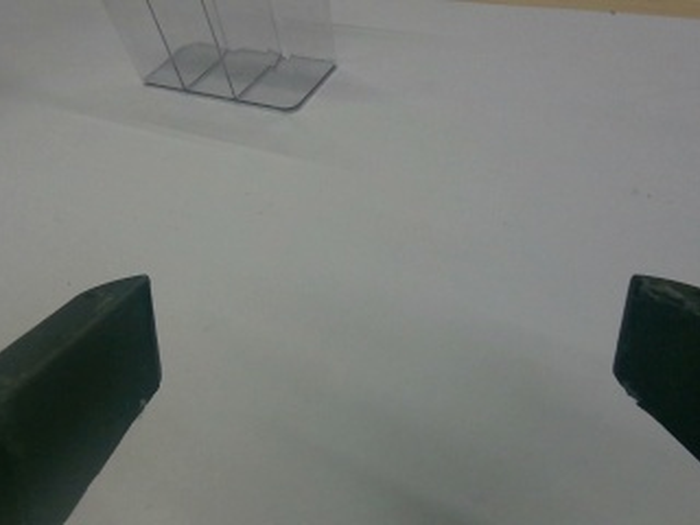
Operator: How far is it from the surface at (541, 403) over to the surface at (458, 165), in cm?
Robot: About 12.3 cm, straight-line.
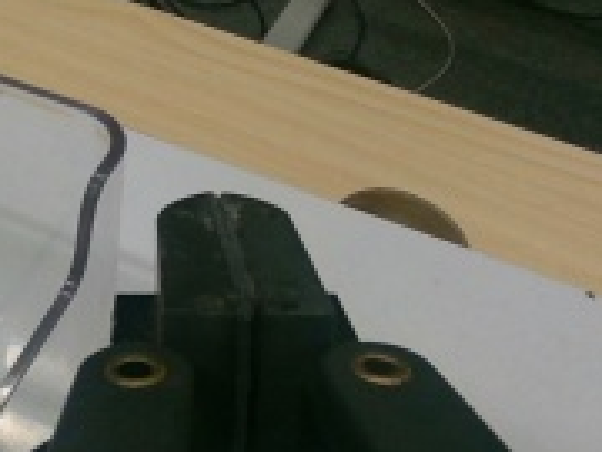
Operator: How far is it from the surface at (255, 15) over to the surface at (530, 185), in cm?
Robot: About 120.2 cm, straight-line.
